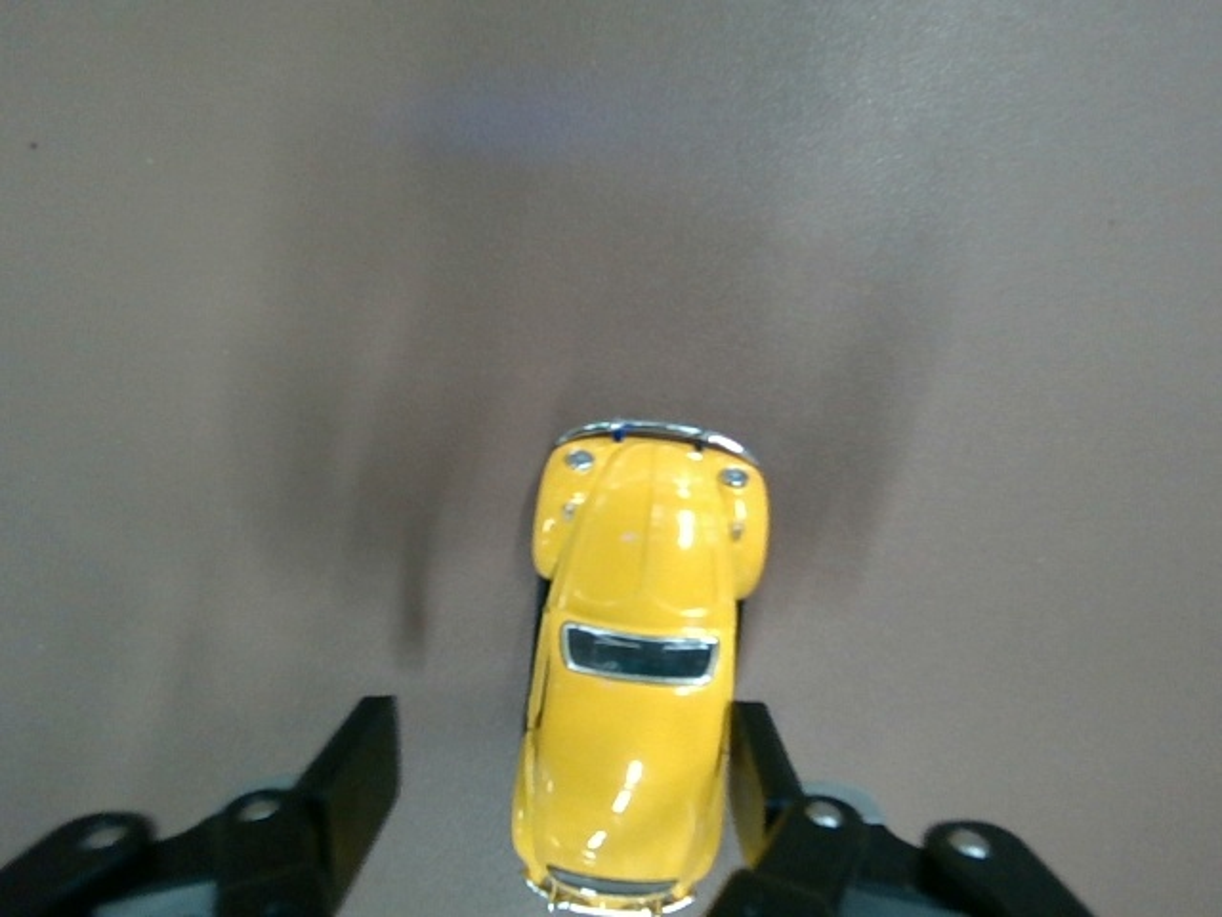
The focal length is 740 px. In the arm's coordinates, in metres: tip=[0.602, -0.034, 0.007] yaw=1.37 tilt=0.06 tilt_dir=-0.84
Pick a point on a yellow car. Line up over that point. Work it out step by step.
Yellow car: pixel (652, 514)
Going straight down, the gripper lands at: (567, 730)
Offset right in the picture ≈ 0.019 m
Offset up in the picture ≈ 0.053 m
Picture right, in the arm's axes = (cos(yaw), sin(yaw)) = (cos(1.37), sin(1.37)) = (0.199, 0.980)
Picture up, in the arm's axes = (-sin(yaw), cos(yaw)) = (-0.980, 0.199)
Move = offset right * picture right + offset up * picture up = 0.019 * (0.199, 0.980) + 0.053 * (-0.980, 0.199) = (-0.048, 0.029) m
New position = tip + move = (0.602, -0.034) + (-0.048, 0.029) = (0.554, -0.005) m
Length of the move = sqrt((-0.048)^2 + 0.029^2) = 0.056 m
Already lined up (within 0.02 m)? 0.056 >= 0.02, so no
